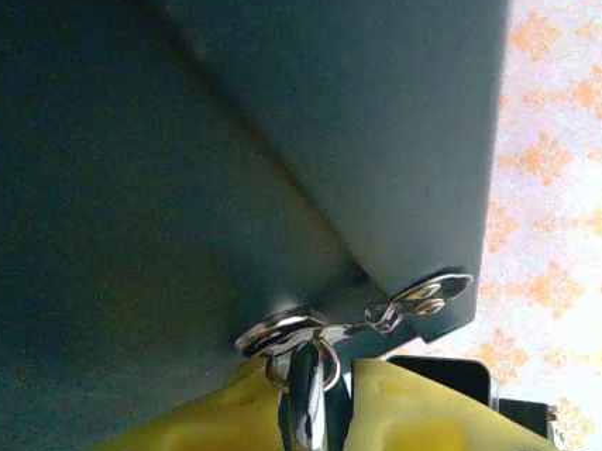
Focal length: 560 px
Along the camera's viewing axis, the spot at x=539, y=314 is 59.8 cm out.
The Euclidean distance from the spot at x=527, y=124 to the key at x=308, y=447 measures 61.2 cm.
The z-distance from the camera to the spot at x=575, y=138 is 59.5 cm.
The camera's distance to the key at x=308, y=447 comes out to 7.1 cm.
The range from the camera to the spot at x=530, y=367 is 59.9 cm.
From where the picture was taken, the spot at x=527, y=124 is about 60.9 cm away.
